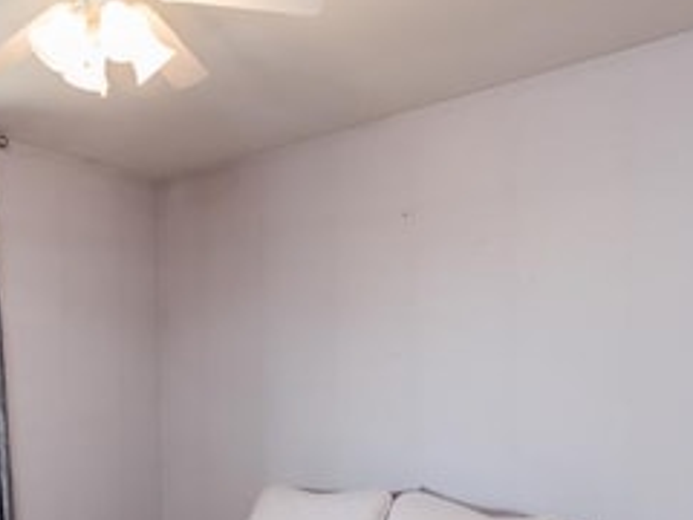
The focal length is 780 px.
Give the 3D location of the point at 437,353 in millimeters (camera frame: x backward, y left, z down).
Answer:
(-3557, -359, 426)

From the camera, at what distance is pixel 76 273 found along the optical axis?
3.99 m

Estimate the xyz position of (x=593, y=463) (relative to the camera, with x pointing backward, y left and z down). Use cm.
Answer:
(-319, -90, 80)

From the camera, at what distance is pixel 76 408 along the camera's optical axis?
12.7 ft

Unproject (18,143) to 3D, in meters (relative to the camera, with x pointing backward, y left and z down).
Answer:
(-3.77, 1.65, -0.59)

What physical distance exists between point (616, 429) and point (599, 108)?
1211 millimetres

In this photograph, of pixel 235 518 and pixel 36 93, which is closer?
pixel 36 93

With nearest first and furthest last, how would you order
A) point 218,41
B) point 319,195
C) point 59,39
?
1. point 59,39
2. point 218,41
3. point 319,195

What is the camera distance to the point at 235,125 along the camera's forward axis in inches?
148

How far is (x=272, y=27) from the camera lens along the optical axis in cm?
280

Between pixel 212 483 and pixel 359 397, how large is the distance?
1069 mm

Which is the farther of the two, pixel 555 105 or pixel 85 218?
pixel 85 218

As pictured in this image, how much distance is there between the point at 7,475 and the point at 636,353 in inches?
105

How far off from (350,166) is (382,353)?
91 centimetres

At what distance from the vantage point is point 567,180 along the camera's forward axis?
338cm

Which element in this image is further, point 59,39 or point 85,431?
point 85,431

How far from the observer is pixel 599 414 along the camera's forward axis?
3200 millimetres

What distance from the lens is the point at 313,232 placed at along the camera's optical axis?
399cm

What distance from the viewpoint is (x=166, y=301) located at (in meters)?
4.50

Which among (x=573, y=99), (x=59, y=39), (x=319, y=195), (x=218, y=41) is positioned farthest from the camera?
(x=319, y=195)

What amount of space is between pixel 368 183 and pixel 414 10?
115 cm

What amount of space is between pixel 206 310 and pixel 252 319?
1.11 feet

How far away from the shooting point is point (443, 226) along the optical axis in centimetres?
362
